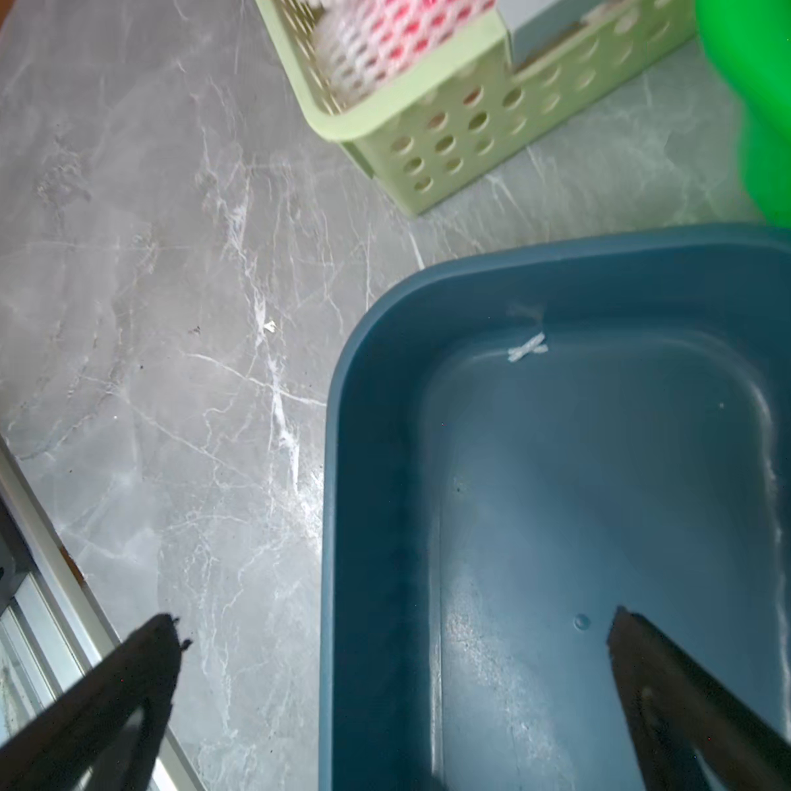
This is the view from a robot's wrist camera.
Operator: How far are the tips of the gripper jaws from the blue tray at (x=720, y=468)?
Robot: I estimate 14.6 cm.
Operator: How far are the tips of the gripper jaws from the yellow basket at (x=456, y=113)?
Robot: I estimate 16.7 cm.
